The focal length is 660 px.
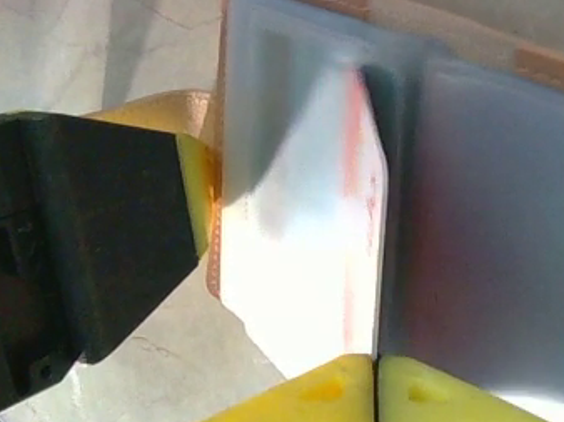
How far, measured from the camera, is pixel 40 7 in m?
0.290

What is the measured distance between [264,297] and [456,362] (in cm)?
6.5

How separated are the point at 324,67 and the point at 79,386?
22.3 centimetres

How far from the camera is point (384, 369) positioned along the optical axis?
0.086 m

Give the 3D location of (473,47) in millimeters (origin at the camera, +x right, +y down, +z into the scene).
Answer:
(37, -31, 120)

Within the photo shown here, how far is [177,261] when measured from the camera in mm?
175

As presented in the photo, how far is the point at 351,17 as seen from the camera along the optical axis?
5.46 inches

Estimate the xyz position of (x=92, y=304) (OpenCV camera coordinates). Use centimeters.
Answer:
(-4.3, 2.1, 15.8)

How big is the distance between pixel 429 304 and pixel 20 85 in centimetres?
25.2

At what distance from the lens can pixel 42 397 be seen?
347mm

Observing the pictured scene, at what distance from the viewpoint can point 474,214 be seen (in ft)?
0.386

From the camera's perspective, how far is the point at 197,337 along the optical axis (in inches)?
8.98

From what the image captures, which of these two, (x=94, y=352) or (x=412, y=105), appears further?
(x=94, y=352)

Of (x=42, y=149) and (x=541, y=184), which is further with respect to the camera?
(x=42, y=149)

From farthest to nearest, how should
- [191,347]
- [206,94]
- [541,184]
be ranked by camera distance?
[191,347], [206,94], [541,184]

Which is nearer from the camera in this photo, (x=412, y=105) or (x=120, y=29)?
(x=412, y=105)

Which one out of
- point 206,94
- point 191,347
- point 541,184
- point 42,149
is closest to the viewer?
point 541,184

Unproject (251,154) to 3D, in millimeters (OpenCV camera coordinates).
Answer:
(-8, -15, 171)

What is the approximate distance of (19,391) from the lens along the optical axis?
15.8 centimetres

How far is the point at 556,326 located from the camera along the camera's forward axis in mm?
108

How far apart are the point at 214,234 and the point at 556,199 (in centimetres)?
11.5

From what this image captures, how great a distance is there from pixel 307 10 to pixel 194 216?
0.063m
